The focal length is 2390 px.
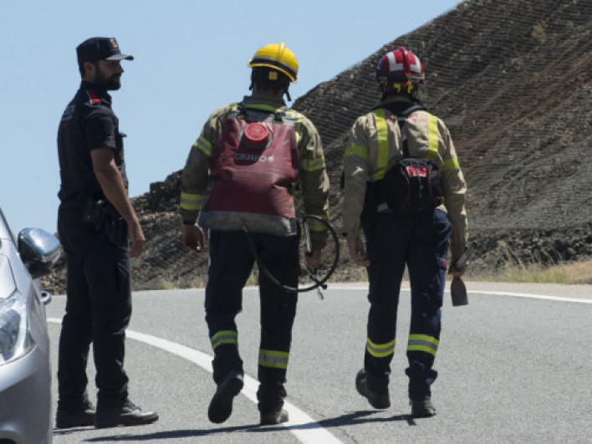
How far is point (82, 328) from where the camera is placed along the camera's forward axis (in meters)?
13.6

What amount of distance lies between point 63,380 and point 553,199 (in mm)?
52621

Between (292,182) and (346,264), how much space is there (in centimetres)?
5844

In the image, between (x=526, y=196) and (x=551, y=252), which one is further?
(x=526, y=196)

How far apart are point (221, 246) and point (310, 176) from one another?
2.14 ft

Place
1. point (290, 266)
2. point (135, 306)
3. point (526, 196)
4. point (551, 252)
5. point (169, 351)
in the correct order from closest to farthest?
point (290, 266) < point (169, 351) < point (135, 306) < point (551, 252) < point (526, 196)

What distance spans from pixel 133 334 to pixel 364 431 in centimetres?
1039

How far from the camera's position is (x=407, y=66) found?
13838 millimetres

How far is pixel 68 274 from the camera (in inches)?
534

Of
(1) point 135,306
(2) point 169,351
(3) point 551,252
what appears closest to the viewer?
(2) point 169,351

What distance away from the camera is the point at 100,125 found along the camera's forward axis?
507 inches

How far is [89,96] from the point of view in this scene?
43.0ft

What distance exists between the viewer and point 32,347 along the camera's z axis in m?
8.66

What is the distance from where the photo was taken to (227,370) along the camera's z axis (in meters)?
12.6

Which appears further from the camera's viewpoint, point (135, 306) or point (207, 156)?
point (135, 306)

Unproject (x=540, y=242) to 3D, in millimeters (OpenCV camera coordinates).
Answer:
(6144, 504, 60174)

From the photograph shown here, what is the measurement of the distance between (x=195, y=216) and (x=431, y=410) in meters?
1.72

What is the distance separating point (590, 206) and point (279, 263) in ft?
159

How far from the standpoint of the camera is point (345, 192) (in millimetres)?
13907

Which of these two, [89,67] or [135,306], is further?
[135,306]

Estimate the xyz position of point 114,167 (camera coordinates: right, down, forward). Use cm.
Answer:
(-97, -29, 1288)

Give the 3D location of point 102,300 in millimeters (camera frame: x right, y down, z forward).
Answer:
(-1062, 431, 13130)

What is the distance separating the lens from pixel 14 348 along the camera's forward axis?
8.50m
